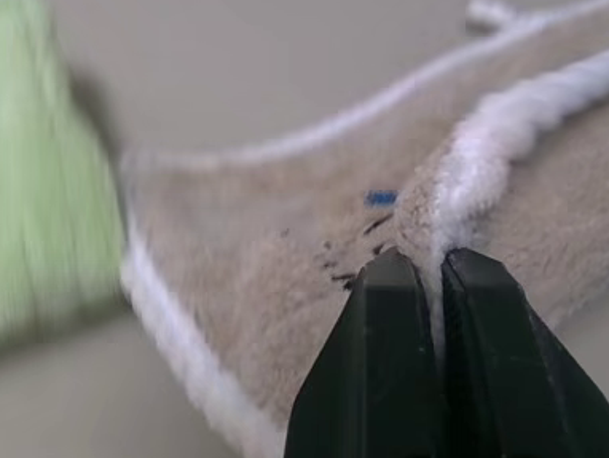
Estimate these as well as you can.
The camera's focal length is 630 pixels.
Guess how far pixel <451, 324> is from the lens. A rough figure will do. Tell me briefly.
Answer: Approximately 79 millimeters.
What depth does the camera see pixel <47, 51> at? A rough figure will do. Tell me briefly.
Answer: It's about 216 millimeters away.
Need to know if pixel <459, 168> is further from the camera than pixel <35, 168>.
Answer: No
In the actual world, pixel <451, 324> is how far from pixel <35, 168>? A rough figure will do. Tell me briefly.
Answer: approx 132 millimeters
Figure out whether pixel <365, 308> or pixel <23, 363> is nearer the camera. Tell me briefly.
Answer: Pixel <365, 308>, it seems.
